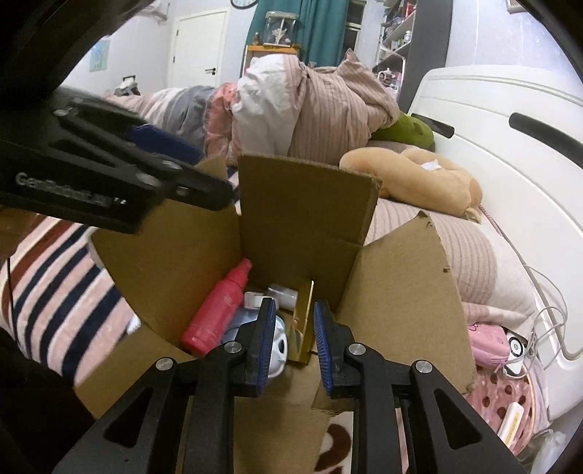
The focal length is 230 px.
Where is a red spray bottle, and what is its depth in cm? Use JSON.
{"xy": [219, 310], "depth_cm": 19.5}
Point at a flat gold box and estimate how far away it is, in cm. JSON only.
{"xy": [304, 321], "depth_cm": 22.6}
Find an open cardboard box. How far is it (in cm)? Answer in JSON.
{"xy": [305, 215], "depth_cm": 20.7}
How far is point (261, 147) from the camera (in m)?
0.555
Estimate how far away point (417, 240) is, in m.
0.146
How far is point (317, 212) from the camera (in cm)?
20.1
